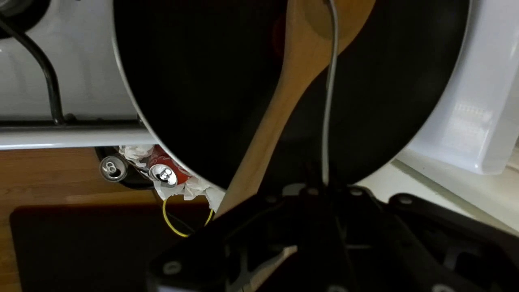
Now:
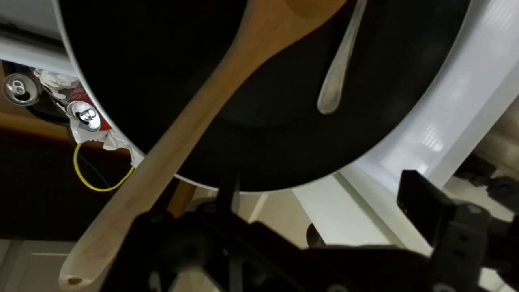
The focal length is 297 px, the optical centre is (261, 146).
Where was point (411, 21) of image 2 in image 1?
[421, 2]
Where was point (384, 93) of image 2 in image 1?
[419, 75]
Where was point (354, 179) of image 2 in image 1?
[423, 167]
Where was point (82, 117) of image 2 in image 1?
[161, 177]
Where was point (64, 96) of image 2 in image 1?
[144, 164]
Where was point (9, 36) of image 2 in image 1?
[99, 128]
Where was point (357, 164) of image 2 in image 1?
[418, 150]
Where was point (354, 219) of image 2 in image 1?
hidden
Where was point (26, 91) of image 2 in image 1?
[117, 169]
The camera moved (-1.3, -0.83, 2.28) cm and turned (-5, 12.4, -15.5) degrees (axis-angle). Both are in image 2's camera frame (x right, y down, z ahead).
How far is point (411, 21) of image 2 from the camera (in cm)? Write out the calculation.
Match in image 1: (421, 2)
Lens distortion: small
Without the rotation = (421, 2) rotated by (5, -12.4, 15.5) degrees = (383, 23)
Parallax in x = 383 - 411 = -28 px
Pixels from centre = 383 - 261 = 122 px
Depth = (focal length × move right - pixels from centre × move ahead) / parallax = (297 × (-1.3) - 122 × 2.28) / (-28) = (-386.1 - 278.16) / (-28) = -664.26 / (-28) = 23.7 cm
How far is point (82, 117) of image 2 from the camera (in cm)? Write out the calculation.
Match in image 1: (161, 177)
Lens distortion: small
Without the rotation = (161, 177) rotated by (5, -12.4, 15.5) degrees = (82, 113)
Parallax in y = 113 - 117 = -4 px, too small to triangulate
Depth by eye ≈ 46.2 cm
